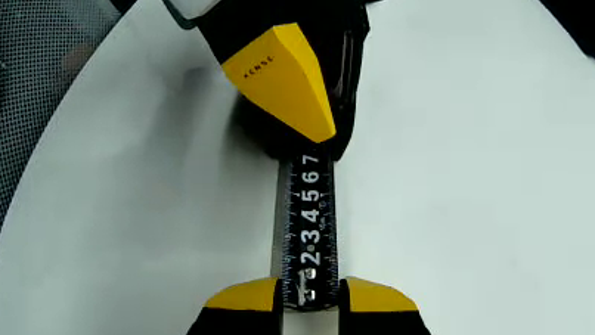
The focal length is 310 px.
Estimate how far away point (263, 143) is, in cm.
18.1
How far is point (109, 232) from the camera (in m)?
0.138
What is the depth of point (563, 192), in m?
0.164
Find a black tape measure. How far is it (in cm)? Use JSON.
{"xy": [306, 205], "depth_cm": 12.9}
